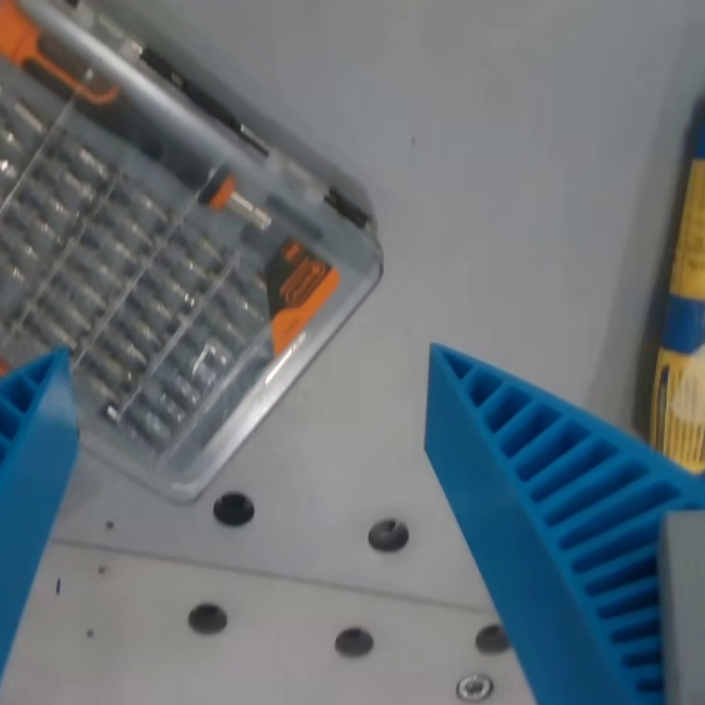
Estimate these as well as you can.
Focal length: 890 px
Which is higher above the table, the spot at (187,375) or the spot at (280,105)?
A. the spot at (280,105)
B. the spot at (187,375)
B.
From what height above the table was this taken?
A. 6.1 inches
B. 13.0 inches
B.
